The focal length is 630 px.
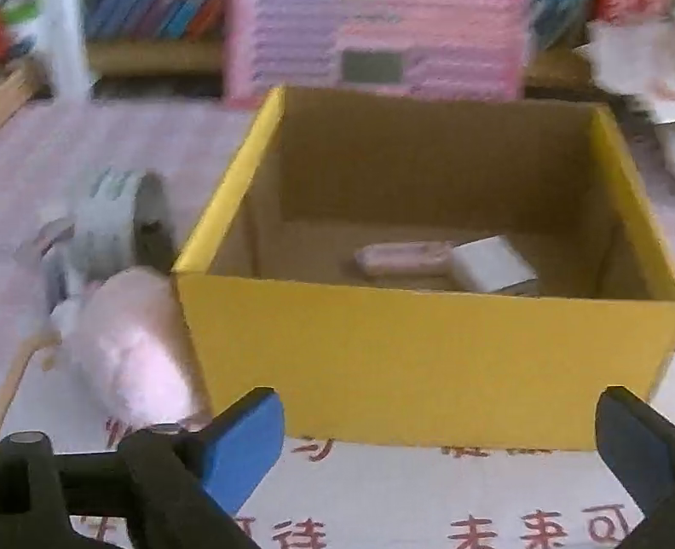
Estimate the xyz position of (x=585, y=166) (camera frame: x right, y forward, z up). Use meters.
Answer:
(0.183, 0.445, 0.080)

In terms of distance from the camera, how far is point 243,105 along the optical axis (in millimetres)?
680

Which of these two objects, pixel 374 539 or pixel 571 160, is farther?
pixel 571 160

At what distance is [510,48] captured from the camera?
637mm

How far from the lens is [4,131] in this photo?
679 mm

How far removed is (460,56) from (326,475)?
47.6 centimetres

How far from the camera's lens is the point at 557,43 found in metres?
0.716

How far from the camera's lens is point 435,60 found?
64.9 centimetres

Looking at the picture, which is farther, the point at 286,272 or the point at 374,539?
the point at 286,272

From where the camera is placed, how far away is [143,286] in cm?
35.0

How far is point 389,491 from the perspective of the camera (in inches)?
13.12

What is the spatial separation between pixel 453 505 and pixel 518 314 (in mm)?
118

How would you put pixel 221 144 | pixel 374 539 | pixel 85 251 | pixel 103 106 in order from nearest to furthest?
1. pixel 374 539
2. pixel 85 251
3. pixel 221 144
4. pixel 103 106

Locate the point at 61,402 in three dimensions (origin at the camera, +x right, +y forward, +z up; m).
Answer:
(-0.180, 0.382, -0.083)

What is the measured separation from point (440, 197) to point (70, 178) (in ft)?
1.184

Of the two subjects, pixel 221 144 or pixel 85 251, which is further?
pixel 221 144

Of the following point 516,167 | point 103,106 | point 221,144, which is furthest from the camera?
point 103,106

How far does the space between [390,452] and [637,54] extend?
1.603 ft

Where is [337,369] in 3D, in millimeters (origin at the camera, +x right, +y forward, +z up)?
(-1, 317, -47)

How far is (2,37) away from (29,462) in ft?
2.698

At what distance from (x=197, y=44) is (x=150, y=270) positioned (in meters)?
0.445

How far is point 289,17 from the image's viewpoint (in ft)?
2.131

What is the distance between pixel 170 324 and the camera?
1.103 ft
